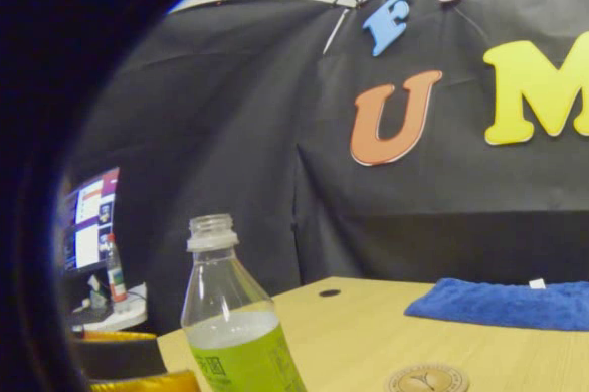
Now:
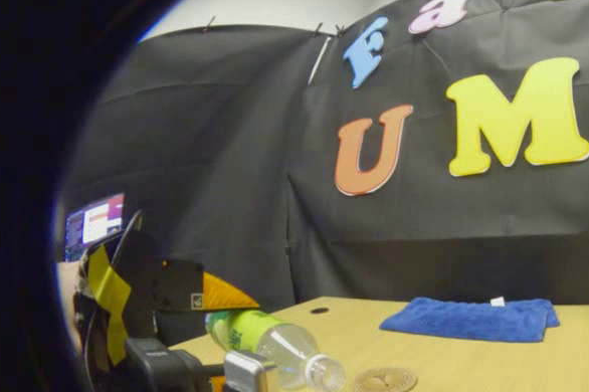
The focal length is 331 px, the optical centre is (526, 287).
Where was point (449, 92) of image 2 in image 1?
[487, 57]
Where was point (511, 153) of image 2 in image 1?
[557, 121]
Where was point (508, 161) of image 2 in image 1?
[554, 130]
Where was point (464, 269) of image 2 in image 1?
[496, 247]
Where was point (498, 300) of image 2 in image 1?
[537, 282]
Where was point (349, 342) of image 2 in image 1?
[370, 330]
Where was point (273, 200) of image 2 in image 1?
[280, 173]
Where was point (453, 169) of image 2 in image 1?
[490, 136]
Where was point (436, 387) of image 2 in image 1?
[498, 385]
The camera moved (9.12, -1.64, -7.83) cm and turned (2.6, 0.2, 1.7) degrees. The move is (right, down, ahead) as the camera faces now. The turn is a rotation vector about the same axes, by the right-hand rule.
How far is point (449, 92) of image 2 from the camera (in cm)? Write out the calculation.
Same point in image 1: (487, 57)
Lens distortion: too large to triangulate
Estimated depth ≈ 77.2 cm
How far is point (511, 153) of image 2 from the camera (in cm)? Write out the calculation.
Same point in image 1: (557, 121)
Lens distortion: too large to triangulate
Estimated depth ≈ 73.6 cm
